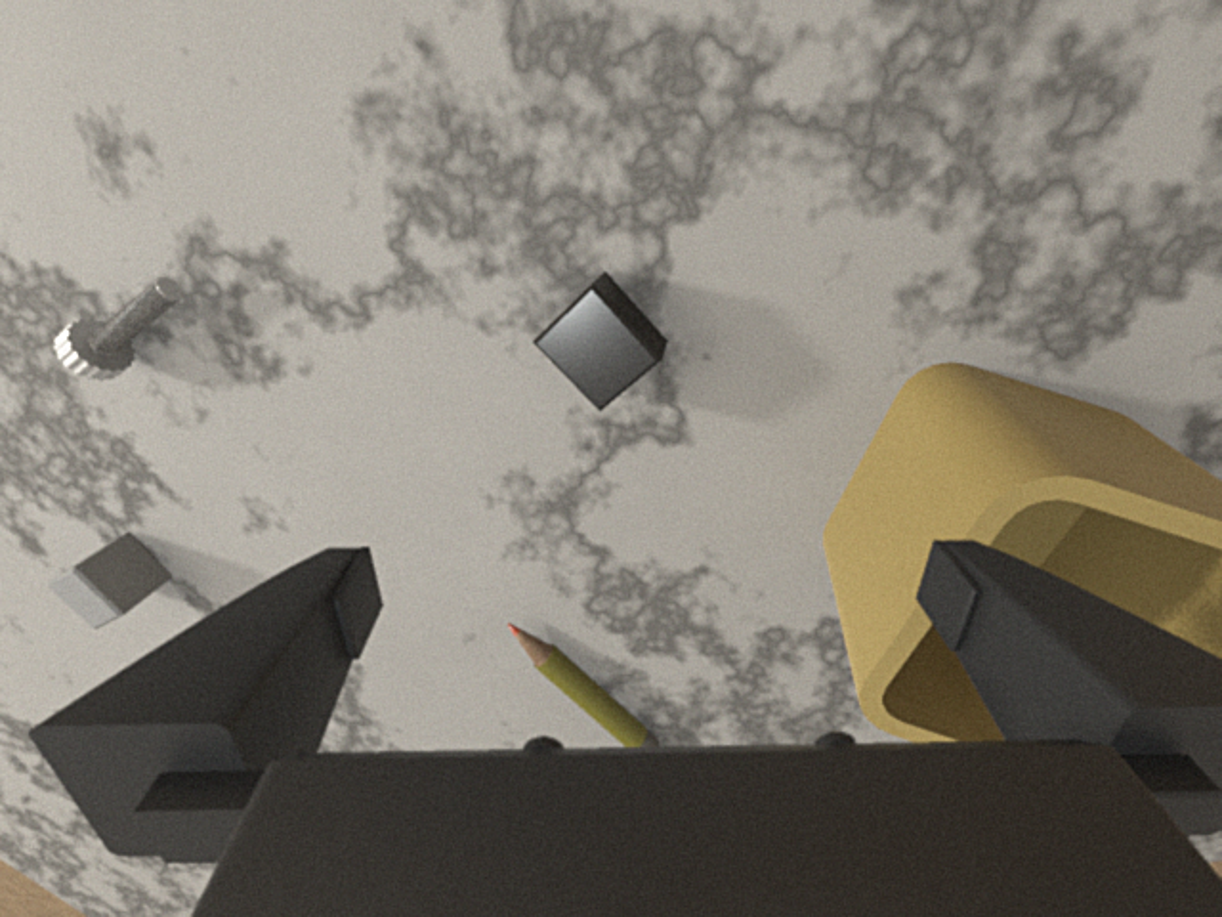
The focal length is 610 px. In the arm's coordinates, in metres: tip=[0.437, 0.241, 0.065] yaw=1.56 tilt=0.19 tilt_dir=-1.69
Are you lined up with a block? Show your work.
Block: pixel (602, 342)
Going straight down, the gripper lands at: (688, 376)
Offset right in the picture ≈ -0.028 m
Offset up in the picture ≈ 0.019 m
Picture right, in the arm's axes = (cos(yaw), sin(yaw)) = (cos(1.56), sin(1.56)) = (0.011, 1.000)
Picture up, in the arm's axes = (-sin(yaw), cos(yaw)) = (-1.000, 0.011)
Move = offset right × picture right + offset up × picture up = -0.028 × (0.011, 1.000) + 0.019 × (-1.000, 0.011) = (-0.019, -0.028) m
Target = tip + move = (0.437, 0.241) + (-0.019, -0.028) = (0.418, 0.213) m
Distance to move = √((-0.019)² + (-0.028)²) = 0.034 m
Lined up (within 0.02 m)? 0.034 ≥ 0.02, so no
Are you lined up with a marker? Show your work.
Marker: pixel (585, 692)
Going straight down, the gripper lands at: (688, 376)
Offset right in the picture ≈ -0.039 m
Offset up in the picture ≈ -0.157 m
Picture right, in the arm's axes = (cos(yaw), sin(yaw)) = (cos(1.56), sin(1.56)) = (0.011, 1.000)
Picture up, in the arm's axes = (-sin(yaw), cos(yaw)) = (-1.000, 0.011)
Move = offset right × picture right + offset up × picture up = -0.039 × (0.011, 1.000) + (-0.157) × (-1.000, 0.011) = (0.157, -0.041) m
Target = tip + move = (0.437, 0.241) + (0.157, -0.041) = (0.594, 0.200) m
Distance to move = √(0.157² + (-0.041)²) = 0.162 m
Lined up (within 0.02 m)? 0.162 ≥ 0.02, so no
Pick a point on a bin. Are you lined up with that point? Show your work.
Bin: pixel (969, 484)
Going straight down, the gripper lands at: (688, 376)
Offset right in the picture ≈ 0.074 m
Offset up in the picture ≈ 0.001 m
Picture right, in the arm's axes = (cos(yaw), sin(yaw)) = (cos(1.56), sin(1.56)) = (0.011, 1.000)
Picture up, in the arm's axes = (-sin(yaw), cos(yaw)) = (-1.000, 0.011)
Move = offset right × picture right + offset up × picture up = 0.074 × (0.011, 1.000) + 0.001 × (-1.000, 0.011) = (0.000, 0.074) m
Target = tip + move = (0.437, 0.241) + (0.000, 0.074) = (0.437, 0.315) m
Distance to move = √(0.000² + 0.074²) = 0.074 m
Lined up (within 0.02 m)? 0.074 ≥ 0.02, so no
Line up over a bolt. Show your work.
Bolt: pixel (107, 341)
Going straight down, the gripper lands at: (688, 376)
Offset right in the picture ≈ -0.230 m
Offset up in the picture ≈ 0.007 m
Picture right, in the arm's axes = (cos(yaw), sin(yaw)) = (cos(1.56), sin(1.56)) = (0.011, 1.000)
Picture up, in the arm's axes = (-sin(yaw), cos(yaw)) = (-1.000, 0.011)
Move = offset right × picture right + offset up × picture up = -0.230 × (0.011, 1.000) + 0.007 × (-1.000, 0.011) = (-0.010, -0.230) m
Target = tip + move = (0.437, 0.241) + (-0.010, -0.230) = (0.427, 0.011) m
Distance to move = √((-0.010)² + (-0.230)²) = 0.230 m
Lined up to begin with (within 0.02 m)? 0.230 ≥ 0.02, so no
